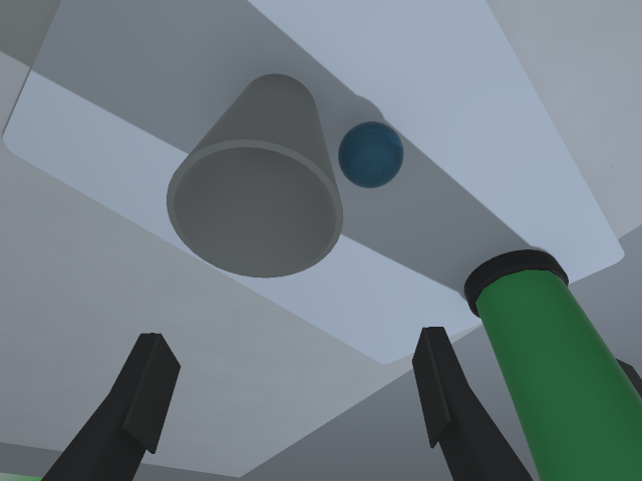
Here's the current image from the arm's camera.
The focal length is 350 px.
1. The cup at pixel (260, 187) is less than 9 centimeters from camera, true?
A) No
B) Yes
A) No
2. What distance is the spot at pixel (444, 106) from the camera at?
A) 6.5 centimeters
B) 23.0 centimeters
C) 15.1 centimeters
D) 9.9 centimeters
B) 23.0 centimeters
3. how far between the spot at pixel (444, 106) and the spot at pixel (634, 131)
A) 28.6 centimeters
B) 14.0 centimeters
C) 40.9 centimeters
D) 20.0 centimeters
B) 14.0 centimeters
4. Tell me how far into the scene the ball at pixel (370, 154) sits, measured from the camera.
A) 35.1 centimeters
B) 20.9 centimeters
B) 20.9 centimeters
5. How far is the spot at pixel (317, 436) from where the picture was taken?
A) 256.8 centimeters
B) 183.1 centimeters
A) 256.8 centimeters
6. I'd like the distance from the camera to the spot at pixel (634, 131).
A) 6.5 centimeters
B) 12.7 centimeters
C) 24.5 centimeters
C) 24.5 centimeters
7. Check: the spot at pixel (236, 236) nearer than 34 centimeters to camera?
A) No
B) Yes
B) Yes
8. What distance separates the cup at pixel (260, 187) from the ball at pixel (370, 154)?
A) 4.0 centimeters
B) 7.0 centimeters
C) 2.2 centimeters
D) 1.3 centimeters
B) 7.0 centimeters
